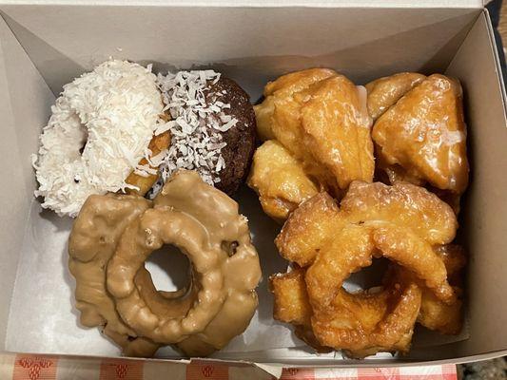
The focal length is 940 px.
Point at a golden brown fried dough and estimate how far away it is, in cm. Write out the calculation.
Position in the image: (354, 250)
Opposite edges: (302, 333), (432, 195)
Size in pixels = sqrt((432 - 302)^2 + (333 - 195)^2) = 190 px
True size ≈ 9.9 cm
Depth = focal length * true size / size in pixels = 940 * 9.9 / 190 = 49.0 cm
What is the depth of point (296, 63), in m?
0.542
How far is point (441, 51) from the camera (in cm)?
53.2
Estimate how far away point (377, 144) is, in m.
0.514
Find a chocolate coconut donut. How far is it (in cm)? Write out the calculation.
Position in the image: (207, 128)
Opposite edges: (192, 71), (225, 192)
Size in pixels = sqrt((225 - 192)^2 + (192 - 71)^2) = 125 px
True size ≈ 6.9 cm
Depth = focal length * true size / size in pixels = 940 * 6.9 / 125 = 51.9 cm
